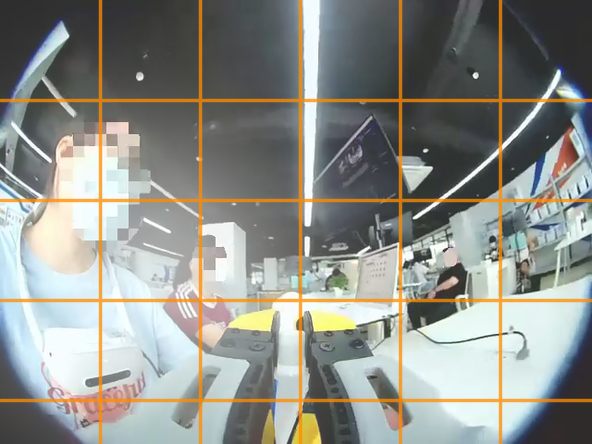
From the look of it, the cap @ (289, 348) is 0.09 m from the camera.
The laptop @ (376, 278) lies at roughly 0.72 m from the camera.
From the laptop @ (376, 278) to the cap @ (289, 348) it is 0.73 m.
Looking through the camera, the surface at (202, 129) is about 2.40 m away.
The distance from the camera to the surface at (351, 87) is 1.91 m.
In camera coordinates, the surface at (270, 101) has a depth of 2.10 m.
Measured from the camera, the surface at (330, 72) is 1.75 m away.
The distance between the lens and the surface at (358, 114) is 2.28 m.
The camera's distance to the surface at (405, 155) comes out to 2.84 m.
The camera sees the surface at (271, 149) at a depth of 2.87 m.
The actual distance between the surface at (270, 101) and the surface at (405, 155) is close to 2.37 m.
